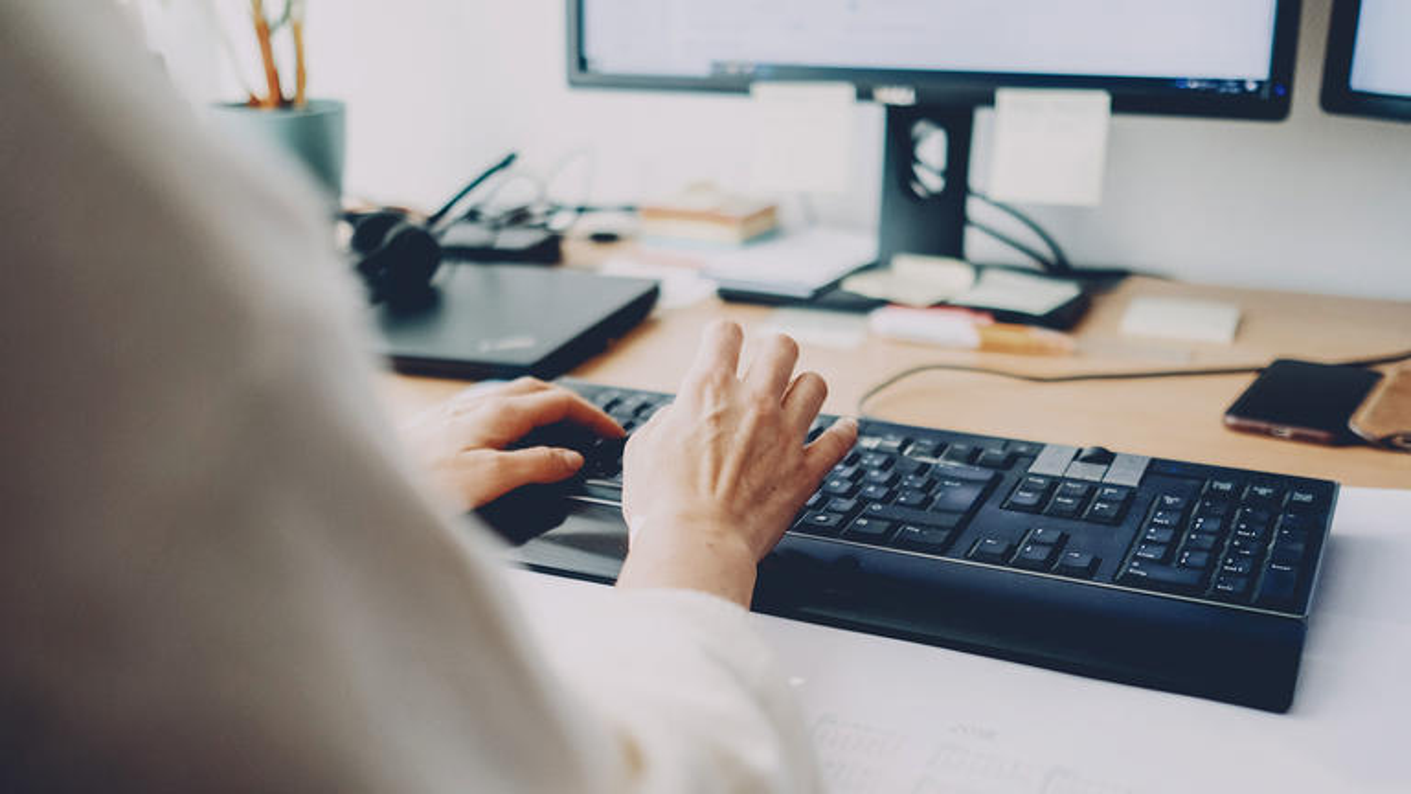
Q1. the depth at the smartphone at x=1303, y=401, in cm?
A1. 121.0cm.

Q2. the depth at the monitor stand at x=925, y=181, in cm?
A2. 156.2cm.

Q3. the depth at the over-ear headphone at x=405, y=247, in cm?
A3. 142.4cm.

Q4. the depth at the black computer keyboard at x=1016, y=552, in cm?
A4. 99.4cm.

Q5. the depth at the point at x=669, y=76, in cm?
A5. 148.6cm.

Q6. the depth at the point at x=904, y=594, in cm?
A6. 98.8cm.

